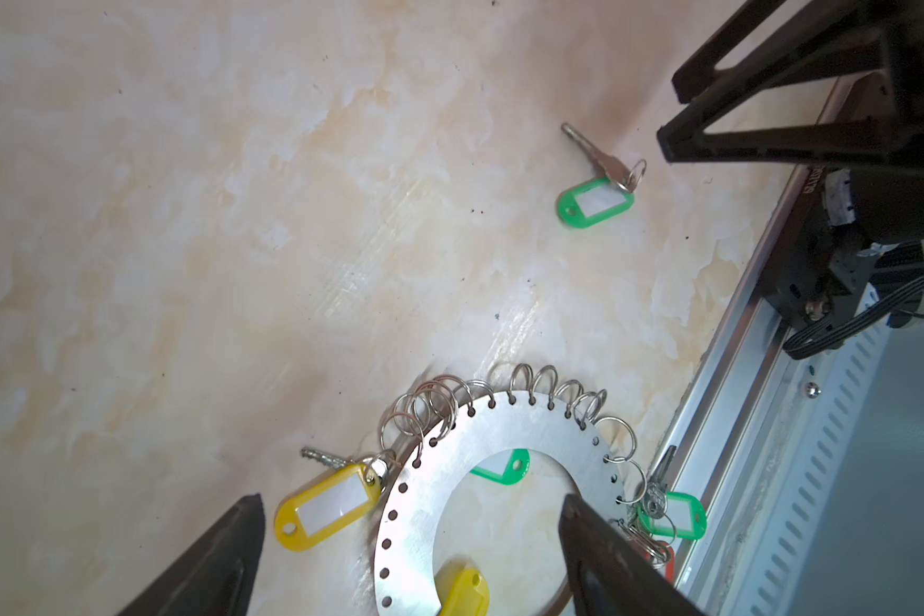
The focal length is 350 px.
Question: Horizontally in the photo, is the path from the yellow tag located at (318, 512) to the green tag located at (588, 202) to the right or to the left?
(a) right
(b) left
Answer: (a) right

Question: I need the image direction: is the yellow tag located at (318, 512) up or down from the green tag located at (588, 202) in this shot?
(a) down
(b) up
Answer: (a) down

Question: Would 8.3 cm of travel straight ahead put the fingertips short of the yellow tag located at (318, 512)?
(a) No
(b) Yes
Answer: (a) No

